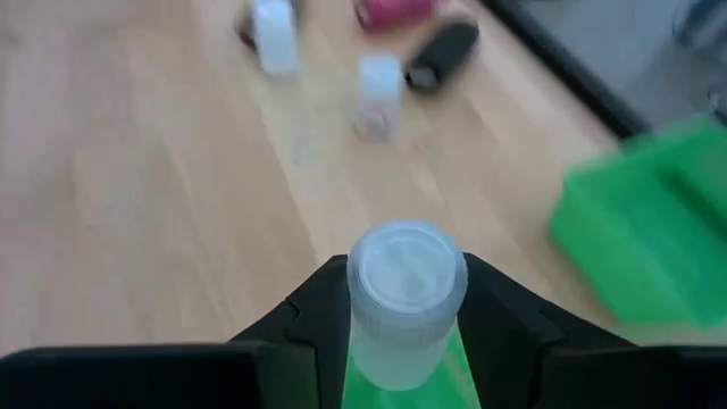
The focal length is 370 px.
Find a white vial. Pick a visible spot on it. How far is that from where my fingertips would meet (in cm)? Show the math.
Where the fingertips would meet: pixel (401, 269), depth ≈ 10.9 cm
White vial: pixel (274, 33), depth ≈ 30.3 cm
Ahead = object depth - fingertip depth = 30.3 - 10.9 = 19.4 cm
Right of the fingertips ≈ -8.6 cm
Down from the fingertips ≈ -16.2 cm
Total distance = √(ahead² + right² + down²) = √(19.4² + (-8.6)² + (-16.2)²) = 26.7 cm
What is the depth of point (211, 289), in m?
0.227
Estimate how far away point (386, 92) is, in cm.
27.0
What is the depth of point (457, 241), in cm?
26.3
